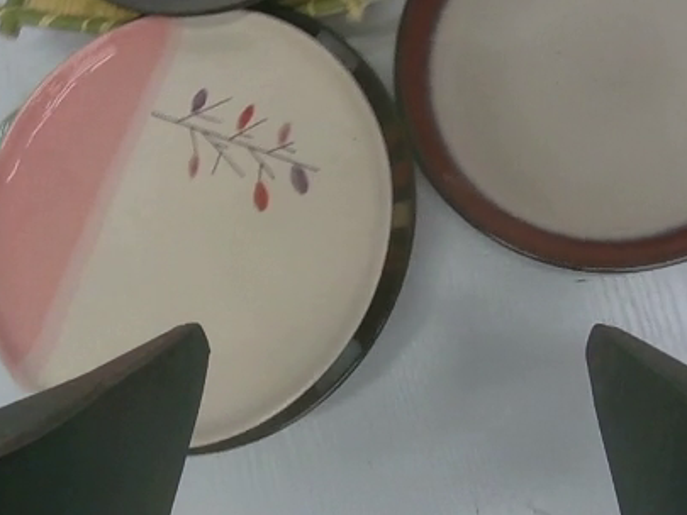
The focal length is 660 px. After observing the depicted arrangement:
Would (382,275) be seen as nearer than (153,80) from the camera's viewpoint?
Yes

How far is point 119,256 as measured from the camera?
1.054 feet

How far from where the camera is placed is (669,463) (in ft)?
0.330

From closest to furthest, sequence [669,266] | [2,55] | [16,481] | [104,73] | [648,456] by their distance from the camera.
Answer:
1. [16,481]
2. [648,456]
3. [669,266]
4. [104,73]
5. [2,55]

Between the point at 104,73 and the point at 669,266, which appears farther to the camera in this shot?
the point at 104,73

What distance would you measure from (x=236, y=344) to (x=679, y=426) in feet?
0.731

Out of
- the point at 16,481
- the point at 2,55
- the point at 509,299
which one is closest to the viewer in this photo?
the point at 16,481

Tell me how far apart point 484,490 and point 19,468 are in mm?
268

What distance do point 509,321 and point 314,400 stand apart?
103 mm

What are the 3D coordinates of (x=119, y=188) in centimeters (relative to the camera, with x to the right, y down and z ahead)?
(-10.7, -3.3, 32.9)

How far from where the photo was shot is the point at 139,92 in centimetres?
33.5

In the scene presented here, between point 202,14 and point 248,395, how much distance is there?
0.182m

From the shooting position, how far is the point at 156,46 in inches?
13.21

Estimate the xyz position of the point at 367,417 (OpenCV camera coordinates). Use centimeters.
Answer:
(1.2, 8.1, 33.2)

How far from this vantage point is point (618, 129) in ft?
0.987

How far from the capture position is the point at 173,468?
13.2 cm

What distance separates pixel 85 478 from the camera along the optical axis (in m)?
0.097

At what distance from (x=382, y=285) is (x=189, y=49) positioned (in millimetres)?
154

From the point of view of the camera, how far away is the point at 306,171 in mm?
302

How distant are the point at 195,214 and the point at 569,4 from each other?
0.673ft

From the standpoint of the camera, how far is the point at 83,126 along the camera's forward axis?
341 mm

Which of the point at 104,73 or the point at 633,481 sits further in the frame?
the point at 104,73

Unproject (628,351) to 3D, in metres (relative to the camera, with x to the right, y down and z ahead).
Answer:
(0.053, 0.018, 0.120)
